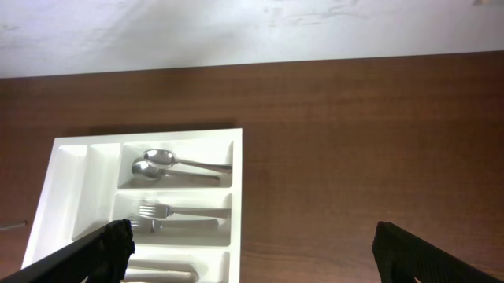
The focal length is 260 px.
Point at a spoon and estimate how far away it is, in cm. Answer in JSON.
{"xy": [144, 171], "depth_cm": 53.2}
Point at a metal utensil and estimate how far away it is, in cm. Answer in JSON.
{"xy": [146, 225], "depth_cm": 52.0}
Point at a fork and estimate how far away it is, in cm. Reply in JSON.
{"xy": [153, 211], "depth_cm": 51.9}
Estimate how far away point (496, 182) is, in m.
0.442
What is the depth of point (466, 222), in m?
0.431
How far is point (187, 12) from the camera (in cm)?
47.2
